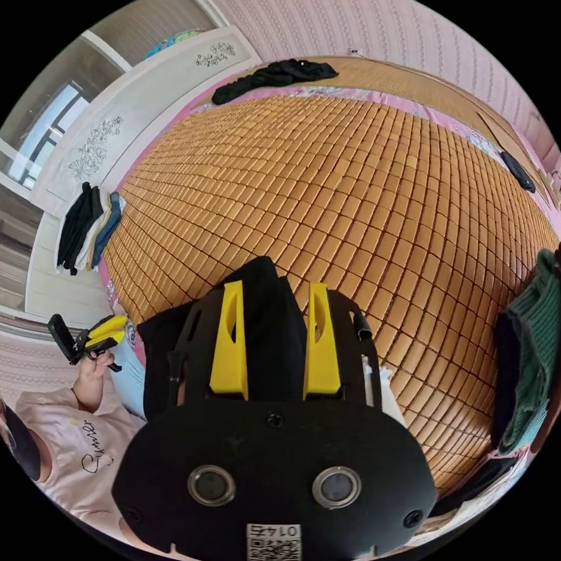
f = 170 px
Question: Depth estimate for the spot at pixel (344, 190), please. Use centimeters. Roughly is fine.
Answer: 26 centimeters

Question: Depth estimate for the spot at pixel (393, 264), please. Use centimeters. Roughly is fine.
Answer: 21 centimeters

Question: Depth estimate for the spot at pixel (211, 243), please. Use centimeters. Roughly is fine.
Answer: 30 centimeters

